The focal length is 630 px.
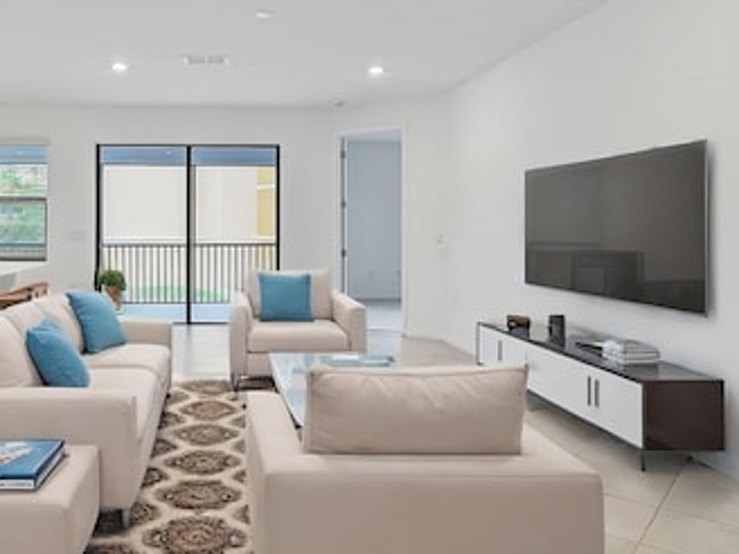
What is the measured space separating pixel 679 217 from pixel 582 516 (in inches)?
97.4

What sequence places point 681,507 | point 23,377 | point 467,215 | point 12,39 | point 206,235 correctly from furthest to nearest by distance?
point 206,235, point 467,215, point 12,39, point 681,507, point 23,377

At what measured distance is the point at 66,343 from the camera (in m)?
2.63

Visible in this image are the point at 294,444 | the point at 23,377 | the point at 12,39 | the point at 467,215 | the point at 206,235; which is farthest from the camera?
the point at 206,235

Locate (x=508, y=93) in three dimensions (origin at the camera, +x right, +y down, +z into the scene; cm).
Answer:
(114, -160, 567)

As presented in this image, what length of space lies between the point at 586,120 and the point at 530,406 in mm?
1995

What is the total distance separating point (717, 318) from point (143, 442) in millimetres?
2923

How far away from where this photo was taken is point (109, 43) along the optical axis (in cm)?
451

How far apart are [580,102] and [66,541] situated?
13.7 ft

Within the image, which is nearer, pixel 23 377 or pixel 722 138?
pixel 23 377

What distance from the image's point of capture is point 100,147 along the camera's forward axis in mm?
6972

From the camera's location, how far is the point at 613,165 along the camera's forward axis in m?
4.24

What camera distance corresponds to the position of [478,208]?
249 inches

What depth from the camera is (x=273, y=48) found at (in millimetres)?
4885

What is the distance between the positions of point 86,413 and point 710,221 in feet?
10.5

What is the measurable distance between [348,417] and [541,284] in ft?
12.0

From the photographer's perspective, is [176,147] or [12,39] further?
[176,147]

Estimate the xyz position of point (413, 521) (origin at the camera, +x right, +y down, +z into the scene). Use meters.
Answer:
(0.09, 0.59, 1.65)

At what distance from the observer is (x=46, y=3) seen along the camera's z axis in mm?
3594

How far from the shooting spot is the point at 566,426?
4325 mm

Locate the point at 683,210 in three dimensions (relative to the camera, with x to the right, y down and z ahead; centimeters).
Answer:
(160, -37, 372)

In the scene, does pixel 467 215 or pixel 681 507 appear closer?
pixel 681 507

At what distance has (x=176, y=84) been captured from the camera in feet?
19.5
